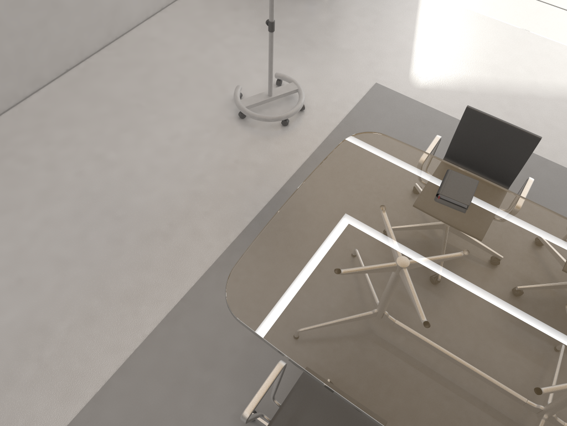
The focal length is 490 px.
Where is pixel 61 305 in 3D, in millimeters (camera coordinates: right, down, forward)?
(-1265, 526, 2800)

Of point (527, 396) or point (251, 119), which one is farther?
point (251, 119)

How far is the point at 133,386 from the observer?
8.36 ft

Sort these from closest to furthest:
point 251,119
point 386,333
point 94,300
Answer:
point 386,333
point 94,300
point 251,119

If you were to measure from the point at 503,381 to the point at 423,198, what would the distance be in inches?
35.5

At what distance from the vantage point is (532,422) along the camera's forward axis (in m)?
1.82

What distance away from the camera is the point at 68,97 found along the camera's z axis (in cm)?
381

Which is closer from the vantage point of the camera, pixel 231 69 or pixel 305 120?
pixel 305 120

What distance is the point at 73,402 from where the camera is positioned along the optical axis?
8.19 ft

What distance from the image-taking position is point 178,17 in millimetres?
4486

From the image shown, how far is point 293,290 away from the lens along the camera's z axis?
210 centimetres

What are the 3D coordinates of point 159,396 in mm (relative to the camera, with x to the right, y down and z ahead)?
(-638, 942, 2521)

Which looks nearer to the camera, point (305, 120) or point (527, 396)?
point (527, 396)

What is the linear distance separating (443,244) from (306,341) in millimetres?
805

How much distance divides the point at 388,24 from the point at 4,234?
143 inches

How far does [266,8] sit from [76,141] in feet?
7.31

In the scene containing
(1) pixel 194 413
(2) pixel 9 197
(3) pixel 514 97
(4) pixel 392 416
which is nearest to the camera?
(4) pixel 392 416

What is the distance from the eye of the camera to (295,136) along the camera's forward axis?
3.66 m

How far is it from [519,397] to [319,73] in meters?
2.96

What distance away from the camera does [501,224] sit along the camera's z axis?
2.35 meters

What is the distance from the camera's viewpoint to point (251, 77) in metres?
4.03

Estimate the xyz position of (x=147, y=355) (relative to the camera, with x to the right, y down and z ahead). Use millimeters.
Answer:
(-735, 765, 2645)

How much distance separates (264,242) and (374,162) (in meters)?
0.76
